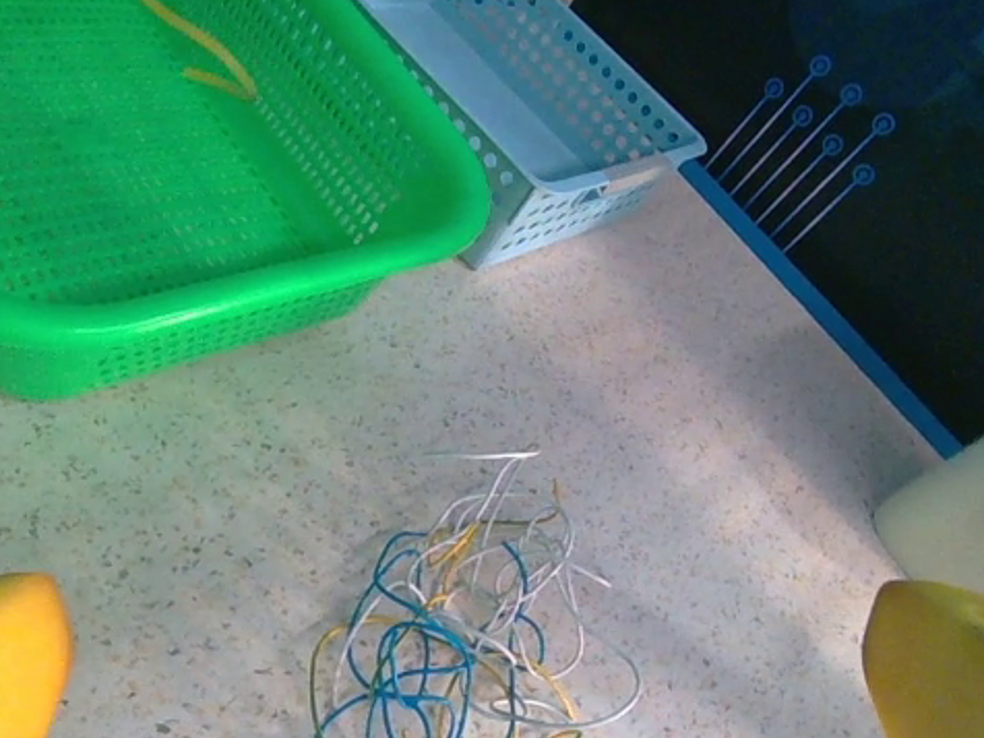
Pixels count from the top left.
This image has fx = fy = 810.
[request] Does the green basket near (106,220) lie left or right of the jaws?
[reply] left
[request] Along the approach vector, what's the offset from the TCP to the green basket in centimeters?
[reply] ~31 centimeters
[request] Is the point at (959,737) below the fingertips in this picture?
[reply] yes
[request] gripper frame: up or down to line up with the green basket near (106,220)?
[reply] down
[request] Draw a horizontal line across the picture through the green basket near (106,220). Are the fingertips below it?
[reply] yes
